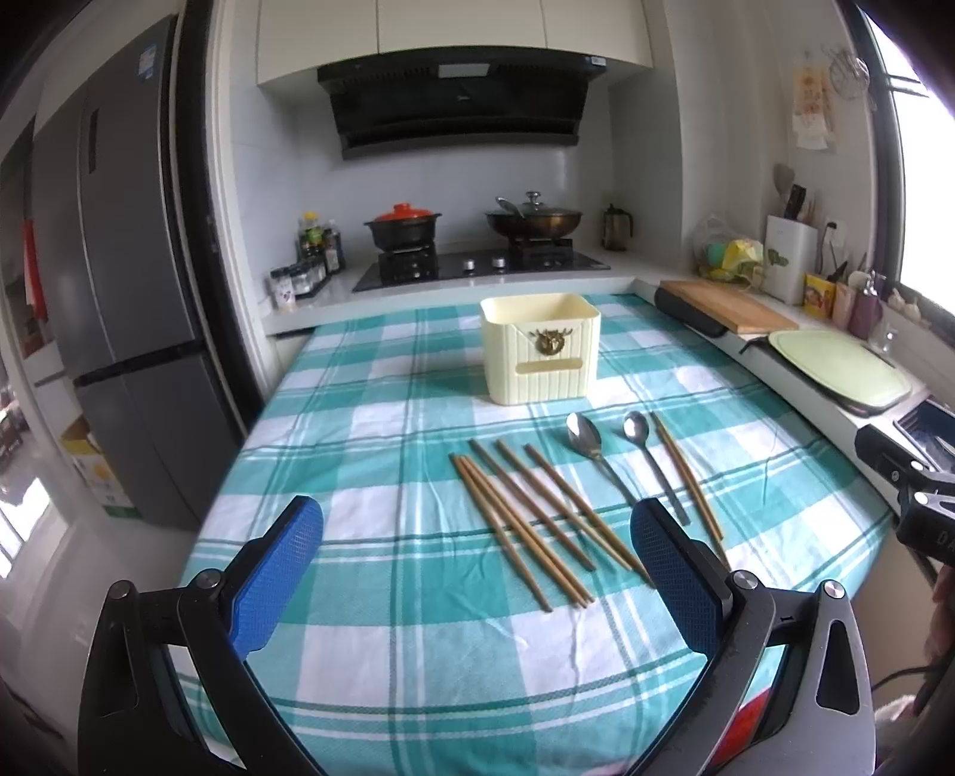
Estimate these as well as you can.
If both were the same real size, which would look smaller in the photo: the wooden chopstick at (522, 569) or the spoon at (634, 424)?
the spoon
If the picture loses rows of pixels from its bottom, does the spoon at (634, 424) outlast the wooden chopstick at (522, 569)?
yes
